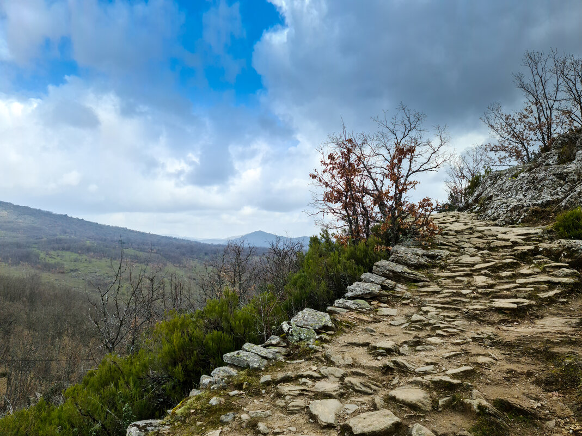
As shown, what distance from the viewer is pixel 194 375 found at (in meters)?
3.78

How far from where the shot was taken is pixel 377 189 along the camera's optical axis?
29.4 feet

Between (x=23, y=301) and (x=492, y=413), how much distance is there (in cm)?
9433

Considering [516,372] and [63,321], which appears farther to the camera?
[63,321]

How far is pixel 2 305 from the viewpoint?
186 ft

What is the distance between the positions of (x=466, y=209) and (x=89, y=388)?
631 inches

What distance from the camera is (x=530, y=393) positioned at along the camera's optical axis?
8.14 ft

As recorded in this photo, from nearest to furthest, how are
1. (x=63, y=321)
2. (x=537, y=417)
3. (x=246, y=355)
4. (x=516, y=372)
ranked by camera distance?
(x=537, y=417), (x=516, y=372), (x=246, y=355), (x=63, y=321)

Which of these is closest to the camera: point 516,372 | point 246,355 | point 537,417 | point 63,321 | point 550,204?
point 537,417

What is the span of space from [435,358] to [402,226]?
19.3ft

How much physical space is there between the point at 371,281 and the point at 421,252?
234cm

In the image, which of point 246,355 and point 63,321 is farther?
point 63,321

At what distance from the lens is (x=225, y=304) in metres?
4.83

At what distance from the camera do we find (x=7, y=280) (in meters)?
71.6

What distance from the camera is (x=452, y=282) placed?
235 inches

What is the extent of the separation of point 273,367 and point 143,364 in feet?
6.31

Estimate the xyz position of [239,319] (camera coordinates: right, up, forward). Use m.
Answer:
(-0.84, -1.66, 4.57)

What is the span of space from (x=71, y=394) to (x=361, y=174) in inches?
328

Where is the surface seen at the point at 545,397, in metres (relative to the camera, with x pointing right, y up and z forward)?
(2.20, -1.55, 2.41)

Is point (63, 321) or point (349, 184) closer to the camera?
point (349, 184)

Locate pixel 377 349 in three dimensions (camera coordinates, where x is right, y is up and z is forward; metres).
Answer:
(1.13, -1.71, 3.64)

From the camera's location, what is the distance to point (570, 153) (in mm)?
10234

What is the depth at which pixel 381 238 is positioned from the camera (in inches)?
341
